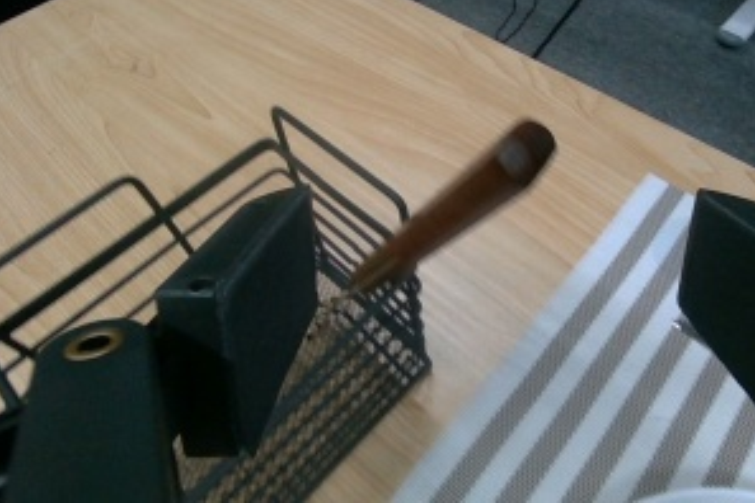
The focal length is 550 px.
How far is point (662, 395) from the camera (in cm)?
27.4
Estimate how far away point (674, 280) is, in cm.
31.2
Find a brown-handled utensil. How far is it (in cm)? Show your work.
Position in the image: (453, 204)
Edges: (436, 193), (467, 227)
Size in pixels = √((467 - 436)² + (227 - 193)²) = 46 px
Physical size ≈ 1.1 cm
Distance from the camera = focal length · physical size / size in pixels = 550 · 1.1 / 46 = 13.2 cm
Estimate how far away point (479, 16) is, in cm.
150.8
